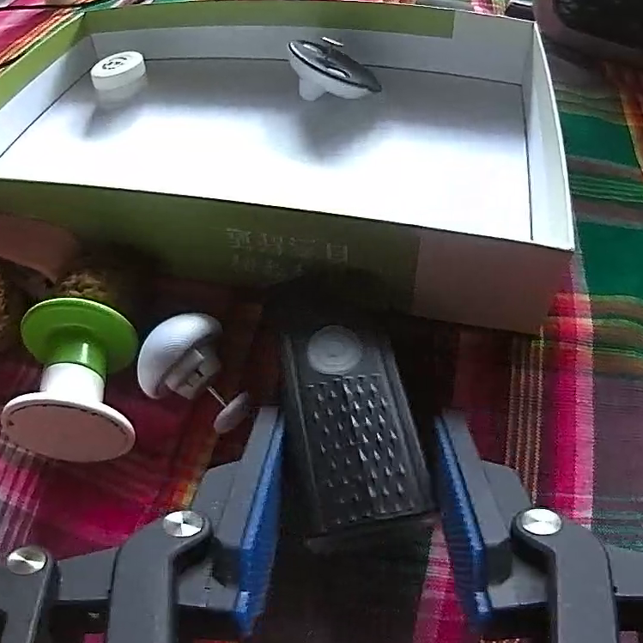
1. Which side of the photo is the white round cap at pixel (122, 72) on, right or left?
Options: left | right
left
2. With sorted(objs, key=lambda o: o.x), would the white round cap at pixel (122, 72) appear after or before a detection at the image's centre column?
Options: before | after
before
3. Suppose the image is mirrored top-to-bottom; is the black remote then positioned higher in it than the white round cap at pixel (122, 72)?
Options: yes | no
yes
